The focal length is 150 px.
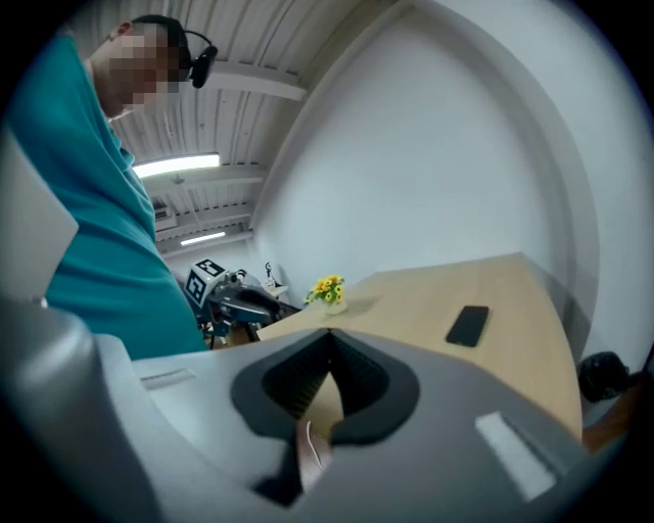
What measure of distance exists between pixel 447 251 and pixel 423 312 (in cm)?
58.4

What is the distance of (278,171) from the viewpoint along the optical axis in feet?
7.155

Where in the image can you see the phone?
[468, 325]

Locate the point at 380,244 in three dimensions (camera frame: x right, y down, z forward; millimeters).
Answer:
(418, -102, 1199)

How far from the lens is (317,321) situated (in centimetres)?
66.0

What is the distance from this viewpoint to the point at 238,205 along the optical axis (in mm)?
3860

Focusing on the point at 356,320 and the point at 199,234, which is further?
the point at 199,234

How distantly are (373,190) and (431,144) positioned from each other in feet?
1.686

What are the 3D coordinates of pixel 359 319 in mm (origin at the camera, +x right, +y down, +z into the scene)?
(116, 234, 555)

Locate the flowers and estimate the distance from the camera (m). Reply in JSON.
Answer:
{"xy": [327, 290], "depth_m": 0.642}

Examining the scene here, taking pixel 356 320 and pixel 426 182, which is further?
pixel 426 182

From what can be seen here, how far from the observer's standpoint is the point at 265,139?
1966 mm

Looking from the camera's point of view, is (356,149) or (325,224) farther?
(325,224)

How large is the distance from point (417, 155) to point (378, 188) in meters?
0.357

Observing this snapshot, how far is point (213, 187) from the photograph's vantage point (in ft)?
8.643

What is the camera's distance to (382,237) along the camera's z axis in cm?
116.1

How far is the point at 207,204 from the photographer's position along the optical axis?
3166 millimetres

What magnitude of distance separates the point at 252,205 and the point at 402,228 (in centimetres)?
390.3

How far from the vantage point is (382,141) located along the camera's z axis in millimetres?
901
